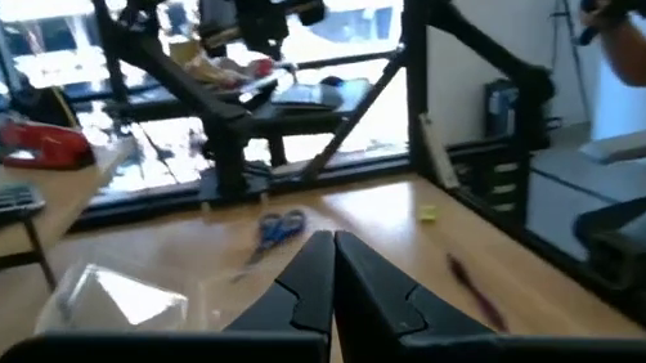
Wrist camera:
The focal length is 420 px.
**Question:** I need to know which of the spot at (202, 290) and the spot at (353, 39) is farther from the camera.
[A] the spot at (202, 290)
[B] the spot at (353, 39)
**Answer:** [B]

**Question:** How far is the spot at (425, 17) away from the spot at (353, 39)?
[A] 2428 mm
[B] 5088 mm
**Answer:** [A]

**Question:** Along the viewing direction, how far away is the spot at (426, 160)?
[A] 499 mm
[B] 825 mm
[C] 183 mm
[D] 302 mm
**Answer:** [B]

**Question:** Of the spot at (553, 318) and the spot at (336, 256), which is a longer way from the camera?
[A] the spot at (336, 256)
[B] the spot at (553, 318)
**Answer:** [B]

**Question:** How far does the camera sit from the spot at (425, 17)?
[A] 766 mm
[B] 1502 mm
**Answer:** [A]

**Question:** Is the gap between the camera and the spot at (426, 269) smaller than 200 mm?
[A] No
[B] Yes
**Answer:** [A]

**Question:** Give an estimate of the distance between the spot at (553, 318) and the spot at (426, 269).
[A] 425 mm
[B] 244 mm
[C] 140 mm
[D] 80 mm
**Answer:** [C]

